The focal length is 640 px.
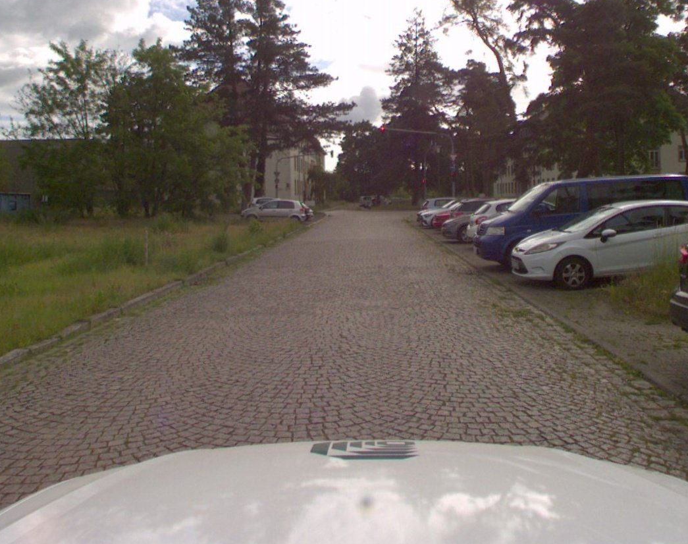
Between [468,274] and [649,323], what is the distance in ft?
19.1

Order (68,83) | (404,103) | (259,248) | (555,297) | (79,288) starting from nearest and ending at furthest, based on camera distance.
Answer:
(555,297), (79,288), (259,248), (68,83), (404,103)

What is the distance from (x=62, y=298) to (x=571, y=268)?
8350 millimetres

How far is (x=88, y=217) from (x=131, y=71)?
11.4 meters

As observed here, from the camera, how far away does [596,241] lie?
35.7 ft

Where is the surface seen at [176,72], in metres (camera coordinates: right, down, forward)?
(-8.99, -10.59, 33.37)

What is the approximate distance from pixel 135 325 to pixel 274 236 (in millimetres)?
16111

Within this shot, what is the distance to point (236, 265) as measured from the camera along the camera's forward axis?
1625 cm

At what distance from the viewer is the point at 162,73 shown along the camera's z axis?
33862 mm

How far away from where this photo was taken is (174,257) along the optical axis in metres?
14.4

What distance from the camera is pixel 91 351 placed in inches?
279

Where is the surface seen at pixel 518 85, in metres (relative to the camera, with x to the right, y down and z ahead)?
(14.87, -15.70, 52.66)

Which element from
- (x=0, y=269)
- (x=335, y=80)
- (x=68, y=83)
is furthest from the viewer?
(x=335, y=80)

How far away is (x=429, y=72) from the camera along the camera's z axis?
7460 cm

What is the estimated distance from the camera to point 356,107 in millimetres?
57140

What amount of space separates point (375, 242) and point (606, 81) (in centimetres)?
2359

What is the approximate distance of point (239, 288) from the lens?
456 inches

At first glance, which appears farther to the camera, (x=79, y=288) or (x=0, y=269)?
(x=0, y=269)

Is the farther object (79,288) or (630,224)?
(630,224)

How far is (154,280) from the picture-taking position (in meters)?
11.8

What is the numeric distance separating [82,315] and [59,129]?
30291 millimetres

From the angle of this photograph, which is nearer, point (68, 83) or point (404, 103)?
point (68, 83)

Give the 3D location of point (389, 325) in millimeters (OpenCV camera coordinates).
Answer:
(548, 608, 7724)
